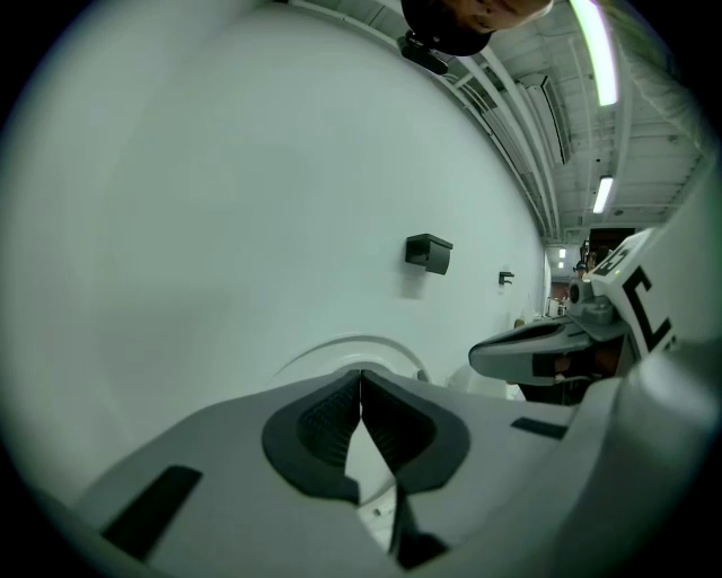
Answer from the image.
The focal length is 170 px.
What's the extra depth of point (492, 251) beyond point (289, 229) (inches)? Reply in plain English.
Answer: Around 25.3 inches, I think.
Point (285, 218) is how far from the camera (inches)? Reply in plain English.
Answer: Depth: 16.6 inches.
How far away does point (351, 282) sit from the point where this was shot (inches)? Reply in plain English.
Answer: Close to 20.9 inches.
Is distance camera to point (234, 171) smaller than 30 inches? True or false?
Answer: True
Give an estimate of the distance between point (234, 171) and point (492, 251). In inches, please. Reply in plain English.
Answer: Straight line: 60.1 inches.
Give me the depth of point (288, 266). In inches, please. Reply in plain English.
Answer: Its depth is about 17.2 inches.
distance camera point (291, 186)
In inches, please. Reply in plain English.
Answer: The depth is 16.4 inches.
